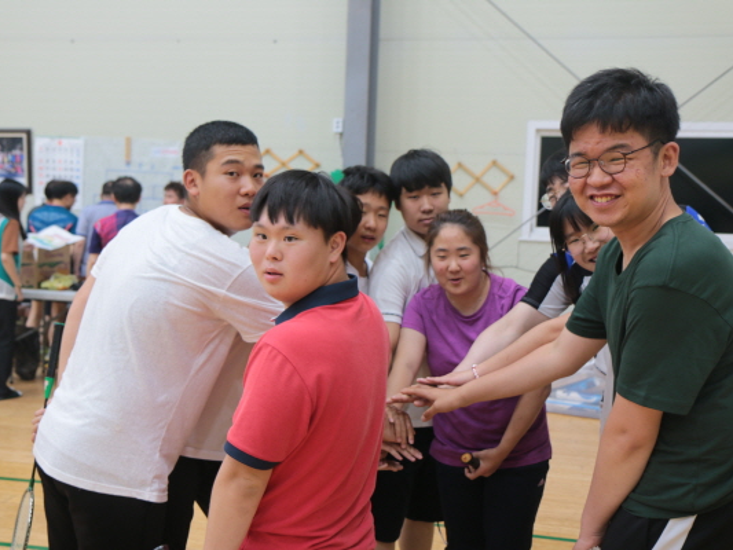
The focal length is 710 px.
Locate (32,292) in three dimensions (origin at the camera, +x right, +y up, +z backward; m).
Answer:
(-2.48, -0.13, -5.23)

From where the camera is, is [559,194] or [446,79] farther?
[446,79]

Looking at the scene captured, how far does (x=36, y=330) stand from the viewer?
5817 mm

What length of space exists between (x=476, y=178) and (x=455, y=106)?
699mm

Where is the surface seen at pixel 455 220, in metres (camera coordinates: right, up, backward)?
(0.26, 0.16, -2.07)

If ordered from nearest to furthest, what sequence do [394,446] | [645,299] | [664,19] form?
[645,299] < [394,446] < [664,19]

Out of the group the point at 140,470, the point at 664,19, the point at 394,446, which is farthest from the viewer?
the point at 664,19

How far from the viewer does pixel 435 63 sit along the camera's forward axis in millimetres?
6682

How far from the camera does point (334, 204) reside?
1.26 m

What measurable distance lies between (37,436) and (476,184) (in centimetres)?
551

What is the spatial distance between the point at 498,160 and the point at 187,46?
331cm

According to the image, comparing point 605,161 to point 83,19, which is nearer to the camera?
point 605,161

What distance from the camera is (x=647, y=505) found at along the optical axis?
3.85 ft

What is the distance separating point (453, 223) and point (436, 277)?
162 mm

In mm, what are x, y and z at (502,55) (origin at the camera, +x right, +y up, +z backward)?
(1251, 2016, -6550)

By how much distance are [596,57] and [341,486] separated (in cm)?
604

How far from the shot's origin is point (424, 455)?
219cm

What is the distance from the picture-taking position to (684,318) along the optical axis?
1075 mm

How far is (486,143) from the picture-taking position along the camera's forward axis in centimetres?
661

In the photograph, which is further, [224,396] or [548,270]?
[548,270]

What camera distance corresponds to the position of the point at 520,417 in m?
1.92

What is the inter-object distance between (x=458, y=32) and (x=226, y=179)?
5540 millimetres

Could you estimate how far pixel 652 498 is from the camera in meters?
1.17
